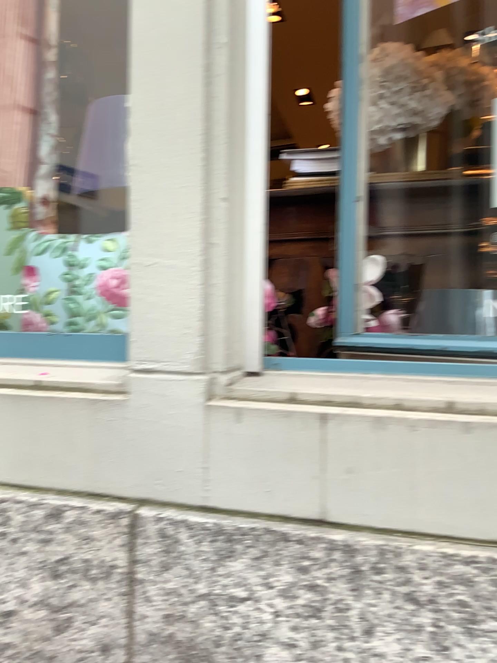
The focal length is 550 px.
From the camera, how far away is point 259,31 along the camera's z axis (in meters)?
0.81

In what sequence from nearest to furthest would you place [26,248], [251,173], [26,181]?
[251,173], [26,248], [26,181]

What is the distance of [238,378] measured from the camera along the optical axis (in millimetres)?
801

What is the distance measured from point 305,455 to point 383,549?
139 mm

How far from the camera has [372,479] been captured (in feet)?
2.19

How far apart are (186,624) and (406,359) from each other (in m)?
0.65

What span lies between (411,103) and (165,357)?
97 centimetres

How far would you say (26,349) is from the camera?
0.99 m

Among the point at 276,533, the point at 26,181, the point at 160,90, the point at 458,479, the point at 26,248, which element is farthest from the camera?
the point at 26,181

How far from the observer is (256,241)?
0.80m

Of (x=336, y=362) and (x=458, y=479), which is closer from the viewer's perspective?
(x=458, y=479)

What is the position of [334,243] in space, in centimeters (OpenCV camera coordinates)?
(22, -21, 143)

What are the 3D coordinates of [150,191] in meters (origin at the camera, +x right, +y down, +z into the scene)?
(-0.13, -0.18, 0.75)

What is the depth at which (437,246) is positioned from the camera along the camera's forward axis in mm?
1424

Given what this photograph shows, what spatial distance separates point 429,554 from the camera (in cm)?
63

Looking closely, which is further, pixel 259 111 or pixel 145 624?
pixel 259 111

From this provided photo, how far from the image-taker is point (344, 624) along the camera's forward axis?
0.66 meters

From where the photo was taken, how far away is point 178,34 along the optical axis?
0.74 metres

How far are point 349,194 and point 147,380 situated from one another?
769mm

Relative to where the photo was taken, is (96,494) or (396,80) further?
(396,80)

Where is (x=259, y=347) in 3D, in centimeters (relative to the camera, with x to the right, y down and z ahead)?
(2, 3, 82)

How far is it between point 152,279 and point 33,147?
0.79 m

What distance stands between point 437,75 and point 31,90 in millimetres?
1018
